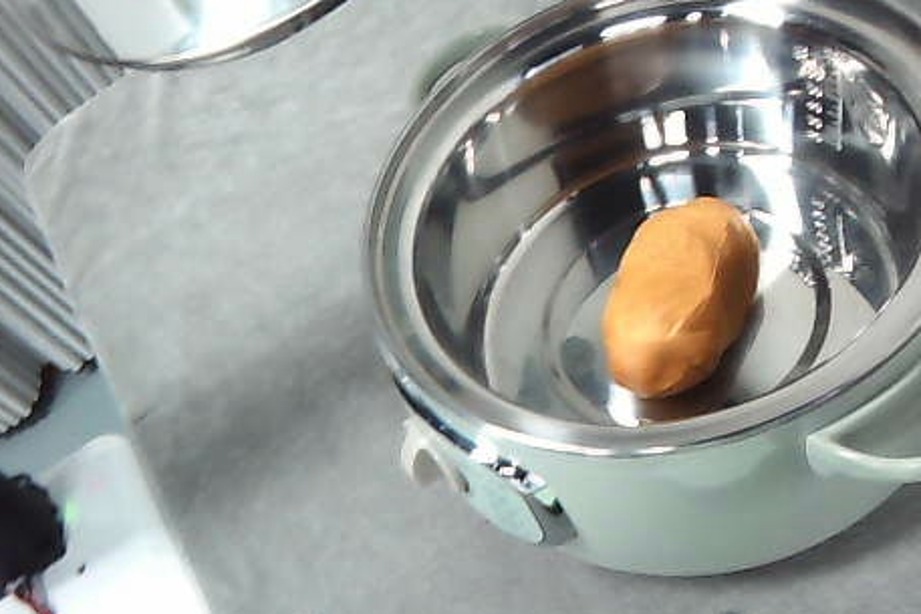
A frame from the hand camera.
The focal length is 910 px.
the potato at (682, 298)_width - 2.4 inches
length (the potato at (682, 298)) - 3.5 inches
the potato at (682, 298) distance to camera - 14.4 inches
